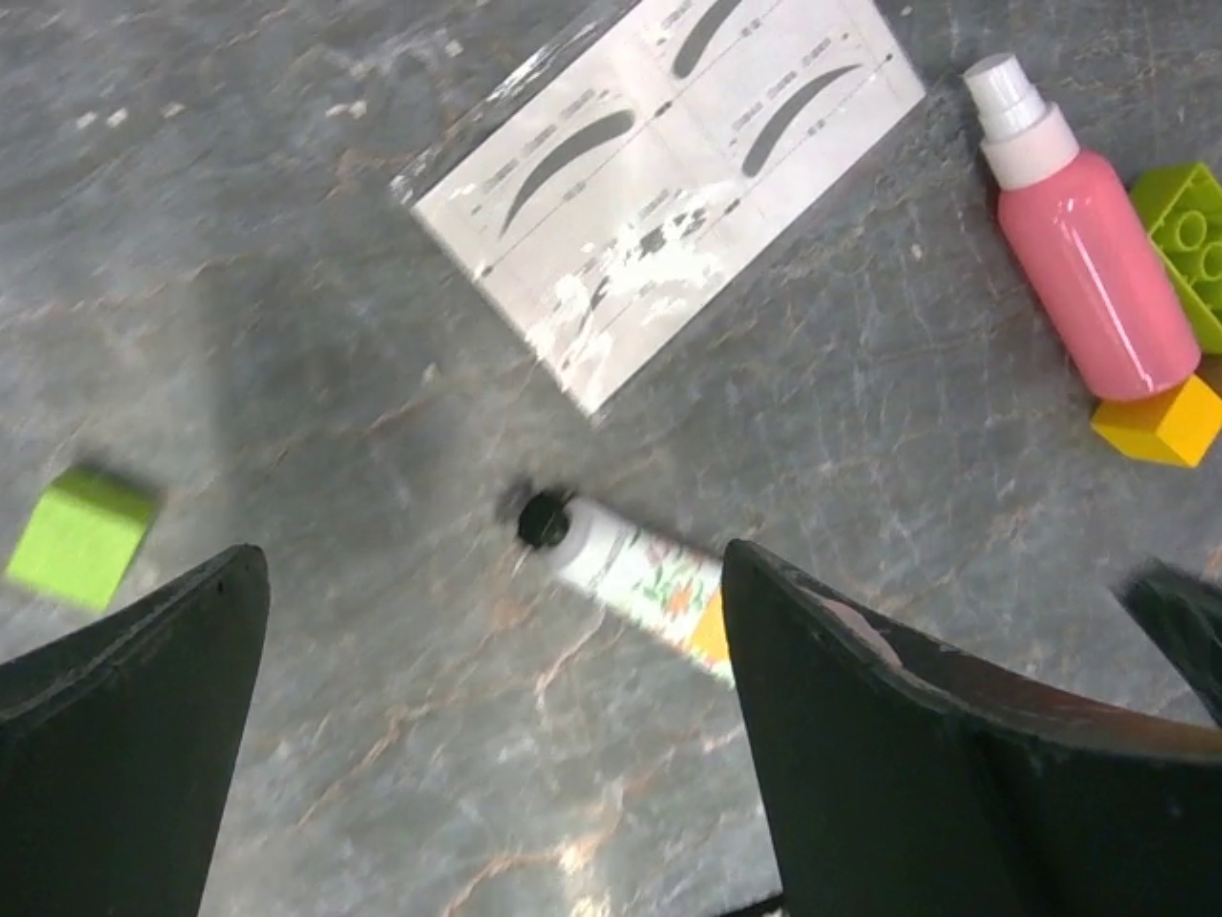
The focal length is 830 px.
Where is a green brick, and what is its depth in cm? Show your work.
Position in the image: (92, 514)
Endpoints: (53, 595), (111, 479)
Apparent size = √((111 − 53)² + (595 − 479)²) = 130 px
Physical size ≈ 3.3 cm
Depth = focal length × physical size ÷ apparent size = 830 × 3.3 ÷ 130 = 21.1 cm
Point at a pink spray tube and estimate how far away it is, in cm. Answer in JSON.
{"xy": [1070, 224], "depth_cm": 25.5}
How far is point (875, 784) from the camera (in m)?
0.09
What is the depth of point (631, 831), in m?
0.28
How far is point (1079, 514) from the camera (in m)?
0.31
